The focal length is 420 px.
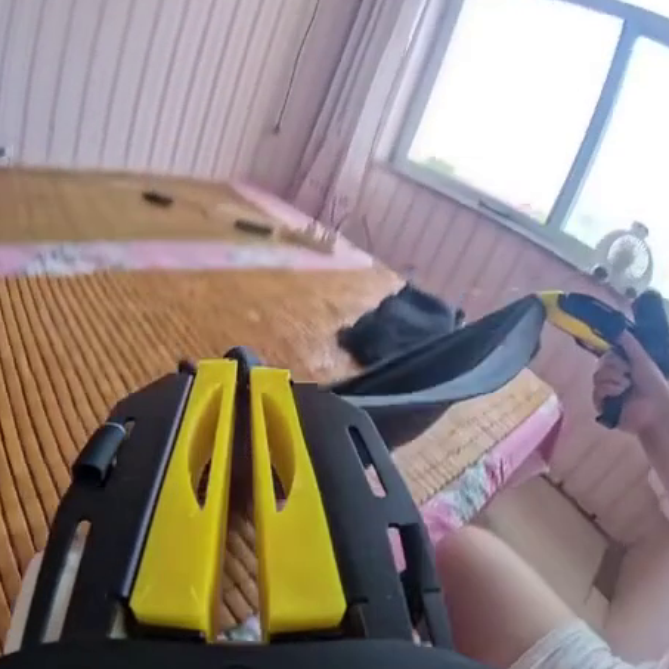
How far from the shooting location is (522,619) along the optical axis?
0.499 meters

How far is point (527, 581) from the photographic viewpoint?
0.570m

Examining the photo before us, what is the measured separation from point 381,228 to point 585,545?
2.256 metres

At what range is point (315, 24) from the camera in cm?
241.6

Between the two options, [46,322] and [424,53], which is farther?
[424,53]

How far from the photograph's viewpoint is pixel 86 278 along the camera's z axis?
1012 millimetres

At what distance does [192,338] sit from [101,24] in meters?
1.937

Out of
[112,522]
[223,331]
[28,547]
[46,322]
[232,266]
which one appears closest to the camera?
[112,522]

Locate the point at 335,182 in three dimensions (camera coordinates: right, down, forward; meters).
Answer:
(0.032, -1.025, 2.727)

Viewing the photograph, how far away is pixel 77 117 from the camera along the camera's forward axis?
1.775 metres

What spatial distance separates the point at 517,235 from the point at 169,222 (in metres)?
1.798

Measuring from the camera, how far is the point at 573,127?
2092 mm

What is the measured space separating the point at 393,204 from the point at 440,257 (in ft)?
1.589

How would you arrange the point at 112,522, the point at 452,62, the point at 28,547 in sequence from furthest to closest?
the point at 452,62 → the point at 28,547 → the point at 112,522

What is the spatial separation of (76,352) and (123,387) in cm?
14.7

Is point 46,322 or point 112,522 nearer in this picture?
point 112,522

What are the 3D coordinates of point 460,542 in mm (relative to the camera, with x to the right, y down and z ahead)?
(234, 359, 670)

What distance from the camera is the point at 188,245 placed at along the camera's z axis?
1.446 m

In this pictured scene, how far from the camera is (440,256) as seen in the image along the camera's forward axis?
249.5 cm

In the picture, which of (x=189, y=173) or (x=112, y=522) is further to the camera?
(x=189, y=173)

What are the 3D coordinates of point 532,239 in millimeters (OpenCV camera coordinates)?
(1089, -513, 2142)

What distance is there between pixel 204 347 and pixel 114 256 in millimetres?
522

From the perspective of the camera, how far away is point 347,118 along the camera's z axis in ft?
8.680
